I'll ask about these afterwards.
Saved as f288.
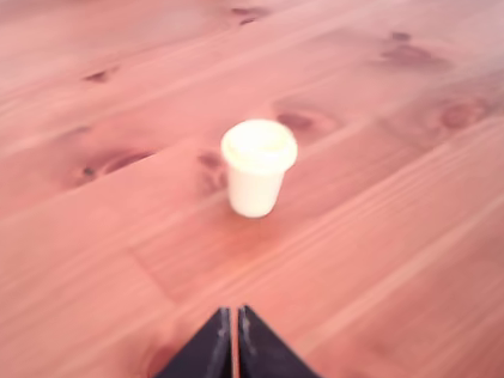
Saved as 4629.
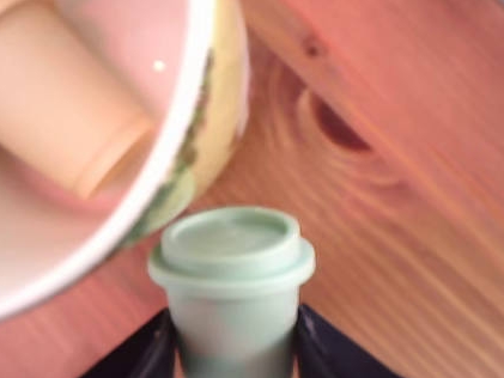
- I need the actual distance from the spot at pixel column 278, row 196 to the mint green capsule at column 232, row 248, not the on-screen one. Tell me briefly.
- Around 0.031 metres.
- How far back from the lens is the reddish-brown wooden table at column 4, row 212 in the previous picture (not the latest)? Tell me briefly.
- Estimated at 0.269 metres.
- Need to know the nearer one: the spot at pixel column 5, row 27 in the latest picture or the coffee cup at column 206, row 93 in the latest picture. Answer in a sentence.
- The coffee cup at column 206, row 93 in the latest picture is in front.
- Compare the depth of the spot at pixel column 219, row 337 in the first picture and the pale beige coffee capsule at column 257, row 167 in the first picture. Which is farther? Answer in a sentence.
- The pale beige coffee capsule at column 257, row 167 in the first picture is further away.
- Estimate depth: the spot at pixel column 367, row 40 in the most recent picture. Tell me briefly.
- Somewhere near 0.133 metres.
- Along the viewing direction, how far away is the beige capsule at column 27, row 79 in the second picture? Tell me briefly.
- I'd estimate 0.107 metres.
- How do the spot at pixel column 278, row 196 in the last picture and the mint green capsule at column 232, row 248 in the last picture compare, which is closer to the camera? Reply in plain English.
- The mint green capsule at column 232, row 248 in the last picture, I think.
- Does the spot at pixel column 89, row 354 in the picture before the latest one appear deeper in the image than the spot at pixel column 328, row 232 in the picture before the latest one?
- No.
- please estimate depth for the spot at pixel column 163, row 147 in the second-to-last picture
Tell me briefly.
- Approximately 0.318 metres.
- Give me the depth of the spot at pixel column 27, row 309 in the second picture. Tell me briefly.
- Maybe 0.066 metres.
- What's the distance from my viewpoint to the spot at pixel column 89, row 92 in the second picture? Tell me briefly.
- Maybe 0.113 metres.
